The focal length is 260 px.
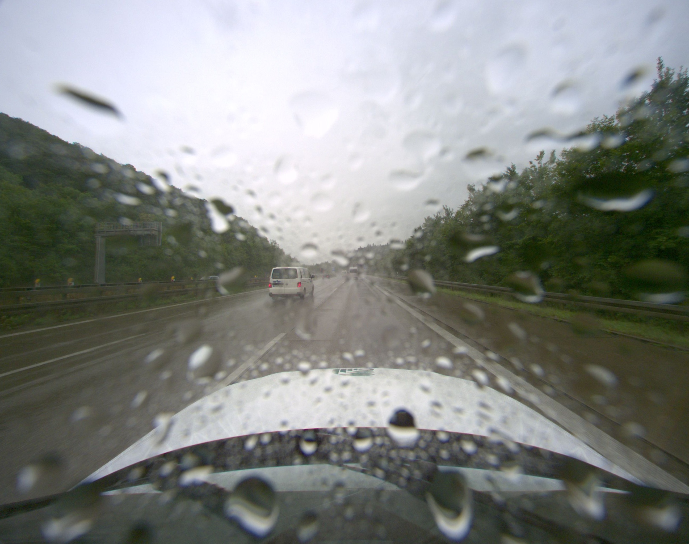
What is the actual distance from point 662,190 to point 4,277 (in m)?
48.6

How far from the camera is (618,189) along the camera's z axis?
420 inches

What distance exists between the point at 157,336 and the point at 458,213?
26.8 metres

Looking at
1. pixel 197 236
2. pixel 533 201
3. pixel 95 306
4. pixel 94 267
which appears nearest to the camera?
pixel 95 306

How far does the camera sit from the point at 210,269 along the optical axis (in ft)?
205

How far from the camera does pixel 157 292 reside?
13.9 m

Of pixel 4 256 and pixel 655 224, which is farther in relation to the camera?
pixel 4 256

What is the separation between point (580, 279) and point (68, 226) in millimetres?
53337

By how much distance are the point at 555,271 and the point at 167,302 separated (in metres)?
20.6

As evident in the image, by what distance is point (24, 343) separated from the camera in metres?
8.09

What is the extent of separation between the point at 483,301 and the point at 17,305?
17022 millimetres

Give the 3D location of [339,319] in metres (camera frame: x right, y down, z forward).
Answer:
(-0.32, 1.52, 8.04)

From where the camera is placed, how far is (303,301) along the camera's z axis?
12.9m

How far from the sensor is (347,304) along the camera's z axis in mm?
11612

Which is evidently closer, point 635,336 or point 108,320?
point 635,336

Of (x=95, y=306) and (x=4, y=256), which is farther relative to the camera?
(x=4, y=256)

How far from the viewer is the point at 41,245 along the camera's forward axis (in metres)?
31.4

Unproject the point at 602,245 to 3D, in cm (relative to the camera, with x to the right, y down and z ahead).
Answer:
(1110, -107, 1131)

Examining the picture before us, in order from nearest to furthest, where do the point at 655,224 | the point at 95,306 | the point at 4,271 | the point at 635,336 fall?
the point at 635,336 → the point at 655,224 → the point at 95,306 → the point at 4,271

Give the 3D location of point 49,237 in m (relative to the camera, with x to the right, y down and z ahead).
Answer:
(-37.76, -4.11, 32.51)

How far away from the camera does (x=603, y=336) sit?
5.73 metres

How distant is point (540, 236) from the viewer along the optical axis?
635 inches

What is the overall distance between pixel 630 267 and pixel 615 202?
8.98 feet
